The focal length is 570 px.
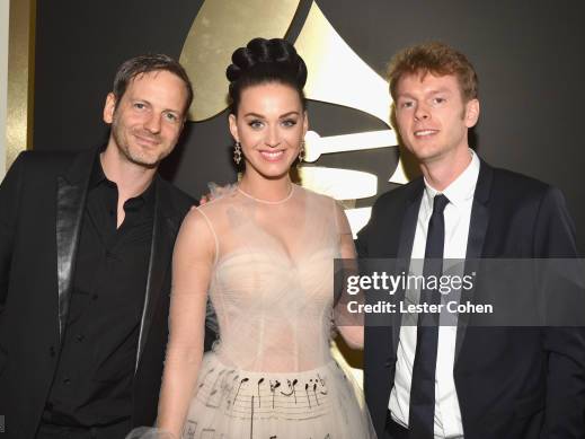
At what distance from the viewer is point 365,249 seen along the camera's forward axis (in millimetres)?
2555

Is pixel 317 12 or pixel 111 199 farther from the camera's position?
pixel 317 12

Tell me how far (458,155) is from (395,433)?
1104mm

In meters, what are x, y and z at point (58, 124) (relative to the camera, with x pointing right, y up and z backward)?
(-1.27, 0.51, -3.04)

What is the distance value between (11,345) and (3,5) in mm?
1926

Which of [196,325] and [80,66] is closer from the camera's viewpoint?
[196,325]

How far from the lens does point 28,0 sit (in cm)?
300

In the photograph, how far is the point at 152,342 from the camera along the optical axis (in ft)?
7.43

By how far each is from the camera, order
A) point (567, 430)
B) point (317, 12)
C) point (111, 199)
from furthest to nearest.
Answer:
point (317, 12) > point (111, 199) > point (567, 430)

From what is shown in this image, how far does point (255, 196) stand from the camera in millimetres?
2328

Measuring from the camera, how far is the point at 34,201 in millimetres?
2270

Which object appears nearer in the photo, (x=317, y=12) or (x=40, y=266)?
(x=40, y=266)

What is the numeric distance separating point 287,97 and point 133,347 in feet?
3.84

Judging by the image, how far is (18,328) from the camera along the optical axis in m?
2.21

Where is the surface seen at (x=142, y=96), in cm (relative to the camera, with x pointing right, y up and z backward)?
(-62, 51, -234)

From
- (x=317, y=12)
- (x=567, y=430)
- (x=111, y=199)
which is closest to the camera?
(x=567, y=430)

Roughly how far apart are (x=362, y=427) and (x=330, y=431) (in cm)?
18

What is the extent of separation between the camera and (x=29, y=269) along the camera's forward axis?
2225mm

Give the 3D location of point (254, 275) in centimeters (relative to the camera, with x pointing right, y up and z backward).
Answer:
(-15, -21, -217)

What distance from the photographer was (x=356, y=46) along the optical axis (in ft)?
9.70

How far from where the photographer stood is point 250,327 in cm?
215

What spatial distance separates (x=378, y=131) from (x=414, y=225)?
2.78ft

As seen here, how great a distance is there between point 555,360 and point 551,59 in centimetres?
163
